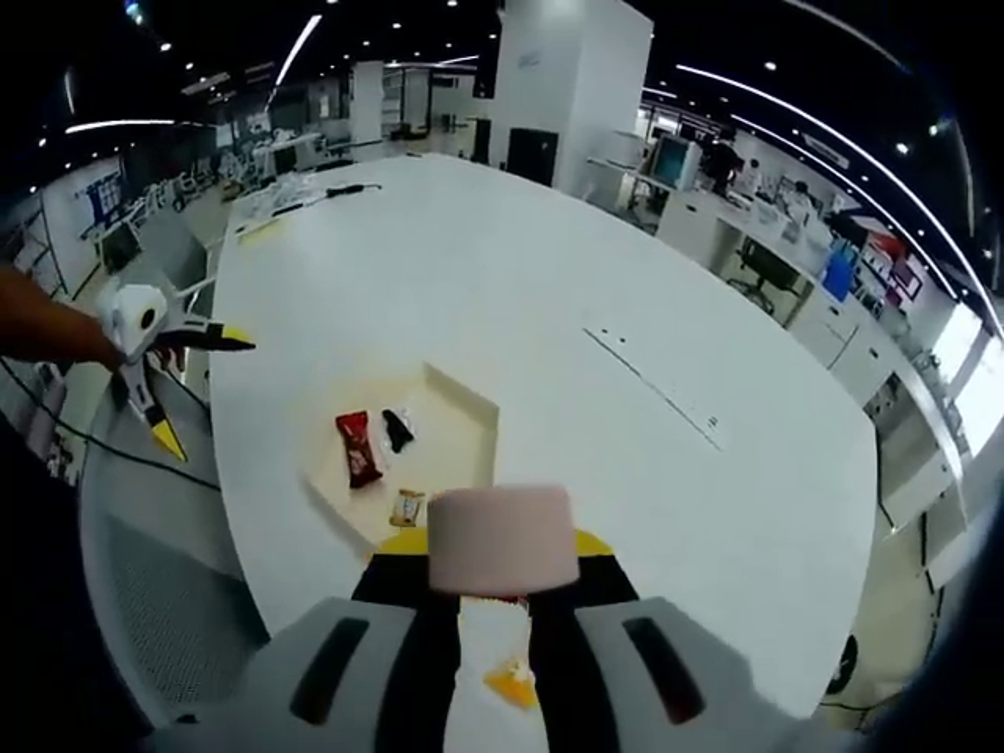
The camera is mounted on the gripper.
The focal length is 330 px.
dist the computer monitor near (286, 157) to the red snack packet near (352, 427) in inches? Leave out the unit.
234.4
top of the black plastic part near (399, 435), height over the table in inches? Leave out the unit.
0.6
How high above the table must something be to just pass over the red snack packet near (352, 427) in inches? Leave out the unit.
0.8
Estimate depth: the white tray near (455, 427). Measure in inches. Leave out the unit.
14.7
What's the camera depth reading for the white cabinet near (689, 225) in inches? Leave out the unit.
72.3
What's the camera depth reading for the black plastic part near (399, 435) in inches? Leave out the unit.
13.8
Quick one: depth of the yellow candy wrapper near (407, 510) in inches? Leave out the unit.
11.6
